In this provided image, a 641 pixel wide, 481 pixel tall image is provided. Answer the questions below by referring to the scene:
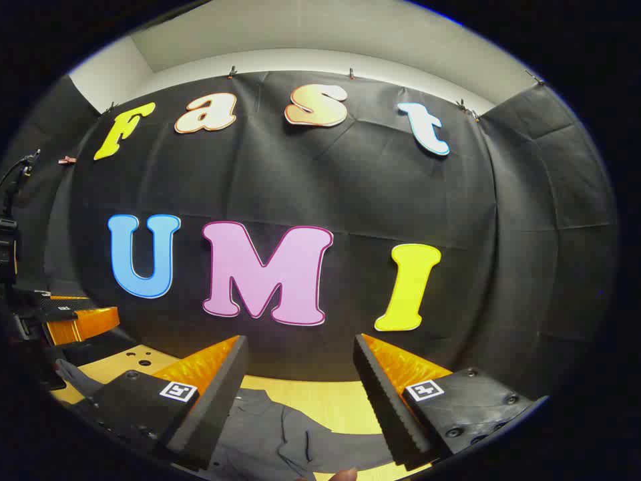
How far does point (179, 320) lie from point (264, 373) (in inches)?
14.07

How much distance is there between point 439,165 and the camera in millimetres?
604

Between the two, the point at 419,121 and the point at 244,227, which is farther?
the point at 419,121

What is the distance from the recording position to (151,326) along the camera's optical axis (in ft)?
1.68

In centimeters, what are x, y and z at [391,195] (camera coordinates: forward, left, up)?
(57.9, -20.5, 14.6)

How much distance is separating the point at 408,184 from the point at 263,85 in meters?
0.64

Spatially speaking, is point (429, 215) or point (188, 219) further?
point (429, 215)

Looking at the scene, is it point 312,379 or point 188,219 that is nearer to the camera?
point 188,219

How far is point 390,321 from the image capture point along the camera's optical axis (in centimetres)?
58.1

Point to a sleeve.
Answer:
[330,447]

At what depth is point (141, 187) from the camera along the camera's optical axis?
47.2 centimetres

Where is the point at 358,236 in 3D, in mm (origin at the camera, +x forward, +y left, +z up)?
(564, -101, 13)

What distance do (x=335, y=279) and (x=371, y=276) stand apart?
101 mm

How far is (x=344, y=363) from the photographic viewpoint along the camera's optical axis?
596 millimetres

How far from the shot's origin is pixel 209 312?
1.738ft

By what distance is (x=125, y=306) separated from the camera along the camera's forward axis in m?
0.49

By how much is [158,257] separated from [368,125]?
78.7 centimetres

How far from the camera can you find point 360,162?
1.886 feet
